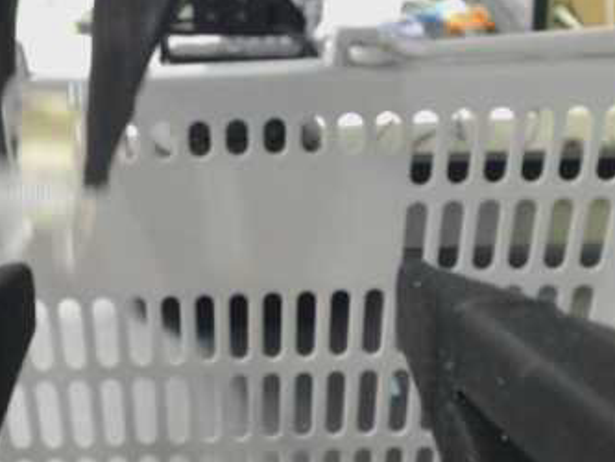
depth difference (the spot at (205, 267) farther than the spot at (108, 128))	15.3 centimetres
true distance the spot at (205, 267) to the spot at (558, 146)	13.1 centimetres
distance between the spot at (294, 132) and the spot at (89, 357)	11.5 centimetres
